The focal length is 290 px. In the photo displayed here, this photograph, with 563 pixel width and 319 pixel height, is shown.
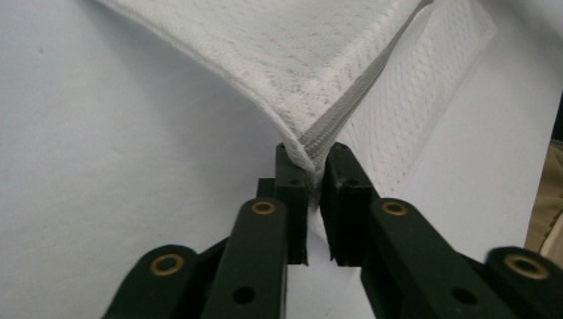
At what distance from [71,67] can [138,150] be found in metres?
0.04

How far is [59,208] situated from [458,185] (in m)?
0.20

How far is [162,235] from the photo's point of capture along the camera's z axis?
0.10m

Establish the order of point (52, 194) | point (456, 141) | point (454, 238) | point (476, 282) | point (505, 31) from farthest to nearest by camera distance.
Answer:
point (505, 31), point (456, 141), point (454, 238), point (52, 194), point (476, 282)

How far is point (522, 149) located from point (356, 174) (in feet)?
0.71

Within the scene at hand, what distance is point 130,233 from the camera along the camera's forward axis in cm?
9.6

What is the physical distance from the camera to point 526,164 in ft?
0.72

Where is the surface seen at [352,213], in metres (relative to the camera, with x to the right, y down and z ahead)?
(0.019, 0.014, 0.078)

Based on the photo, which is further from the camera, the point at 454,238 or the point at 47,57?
the point at 454,238

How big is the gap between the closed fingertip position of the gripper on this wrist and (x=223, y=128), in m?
0.04

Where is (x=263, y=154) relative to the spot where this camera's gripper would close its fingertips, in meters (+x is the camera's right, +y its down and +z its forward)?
(-0.018, -0.004, 0.013)

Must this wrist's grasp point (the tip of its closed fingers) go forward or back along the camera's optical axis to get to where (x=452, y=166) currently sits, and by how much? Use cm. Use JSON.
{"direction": "forward", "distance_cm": 6.9}

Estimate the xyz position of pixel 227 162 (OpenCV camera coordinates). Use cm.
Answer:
(-2.2, 0.1, 11.7)

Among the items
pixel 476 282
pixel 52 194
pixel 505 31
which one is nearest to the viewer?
pixel 476 282

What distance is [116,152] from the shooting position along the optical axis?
100mm

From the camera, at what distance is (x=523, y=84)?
0.813 feet

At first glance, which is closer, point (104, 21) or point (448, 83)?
point (104, 21)

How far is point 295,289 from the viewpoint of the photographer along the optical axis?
0.12 metres

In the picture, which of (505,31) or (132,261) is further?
(505,31)

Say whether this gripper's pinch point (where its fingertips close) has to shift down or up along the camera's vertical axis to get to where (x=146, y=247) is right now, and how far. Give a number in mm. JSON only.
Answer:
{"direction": "down", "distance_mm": 28}

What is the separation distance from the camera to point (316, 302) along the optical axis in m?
0.12

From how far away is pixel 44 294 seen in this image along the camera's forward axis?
8.4 centimetres

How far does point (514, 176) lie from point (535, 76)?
0.396ft

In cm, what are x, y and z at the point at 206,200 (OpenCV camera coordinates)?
(-2.9, 1.5, 11.0)

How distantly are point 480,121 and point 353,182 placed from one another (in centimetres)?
18.0

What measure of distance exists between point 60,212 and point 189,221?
39 mm

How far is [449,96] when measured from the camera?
19.5cm
